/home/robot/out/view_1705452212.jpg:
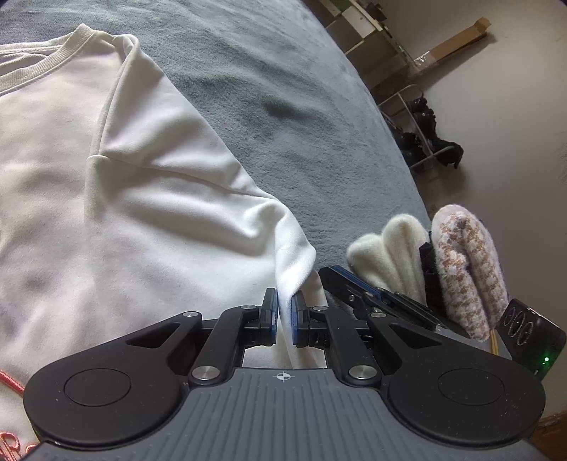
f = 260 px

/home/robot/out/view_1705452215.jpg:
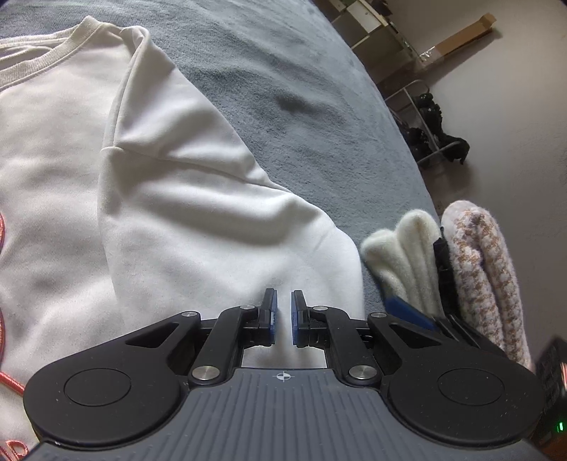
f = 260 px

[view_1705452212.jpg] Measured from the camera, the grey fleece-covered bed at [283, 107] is 29.1 centimetres away.
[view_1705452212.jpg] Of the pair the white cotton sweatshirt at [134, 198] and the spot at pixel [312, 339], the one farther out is the white cotton sweatshirt at [134, 198].
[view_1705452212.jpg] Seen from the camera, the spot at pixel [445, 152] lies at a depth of 114.0 centimetres.
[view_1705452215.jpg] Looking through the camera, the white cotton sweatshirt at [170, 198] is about 14.5 centimetres away.
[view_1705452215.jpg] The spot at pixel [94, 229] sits 10.9 centimetres from the camera.
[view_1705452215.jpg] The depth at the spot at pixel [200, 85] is 19.8 centimetres.
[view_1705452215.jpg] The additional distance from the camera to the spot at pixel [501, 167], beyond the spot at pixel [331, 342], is 99.3 centimetres.
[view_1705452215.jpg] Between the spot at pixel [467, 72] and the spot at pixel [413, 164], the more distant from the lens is the spot at pixel [467, 72].
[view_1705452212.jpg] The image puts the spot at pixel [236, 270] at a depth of 16.8 centimetres.
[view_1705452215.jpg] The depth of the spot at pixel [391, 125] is 56.8 centimetres.
